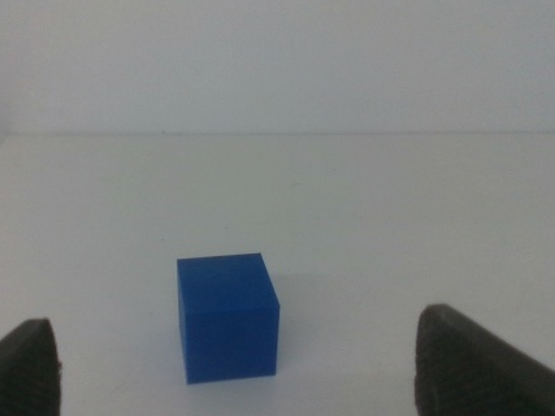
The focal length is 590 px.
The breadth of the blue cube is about 53 mm.
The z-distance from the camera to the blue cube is 312 mm.
